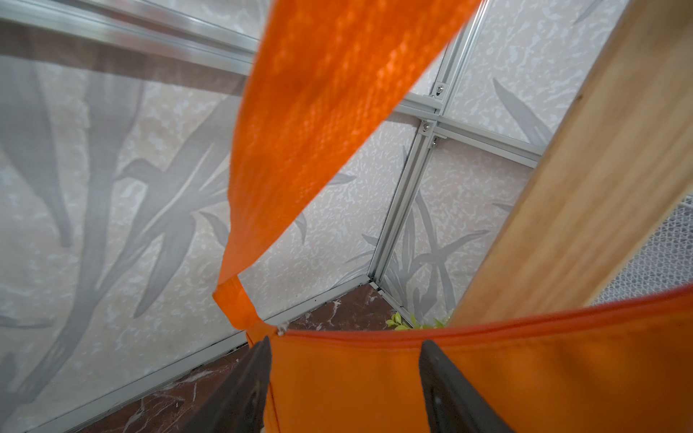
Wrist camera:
Relative to the camera, the point at (409, 127) sits at a depth of 47.6 centimeters.
Relative to the camera, the point at (545, 258) sits at a depth of 12.1 centimeters.
Relative to the camera, the point at (615, 55) sits at a depth of 9.5 centimeters.
Relative to the camera, the point at (130, 226) sits at a depth of 25.2 centimeters.
Relative to the camera, the point at (579, 106) sits at a depth of 10.5 centimeters.
Relative to the camera, the point at (222, 171) sits at a depth of 28.8 centimeters.
From the lens, the point at (136, 26) is about 17.6 centimeters away.
Between the point at (222, 171) and the point at (579, 106), the distance is 30.7 centimeters.
